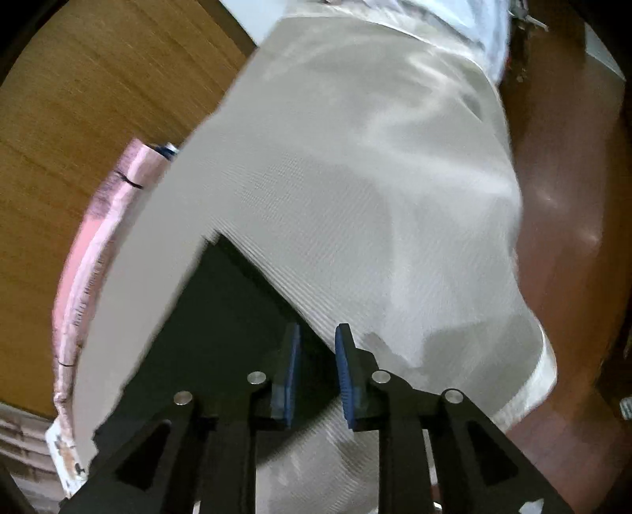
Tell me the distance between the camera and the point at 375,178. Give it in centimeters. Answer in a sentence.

The camera is separated from the point at 375,178 by 18.7 centimeters.

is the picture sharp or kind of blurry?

it's a bit soft and blurry overall, though the main shapes are still easy to make out.

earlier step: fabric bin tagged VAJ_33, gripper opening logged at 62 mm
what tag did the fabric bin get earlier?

the fabric bin was tagged VAJ_33.

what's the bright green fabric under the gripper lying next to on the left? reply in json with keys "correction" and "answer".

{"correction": "the big fabric is pale grey or cream, not bright green", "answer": "a pink and white patterned cloth"}

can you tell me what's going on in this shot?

a black two-fingered gripper is held over a pale, shiny piece of fabric with a dark patch on it, with wood-toned surfaces and a pink cloth off to the side.

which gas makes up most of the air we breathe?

nitrogen

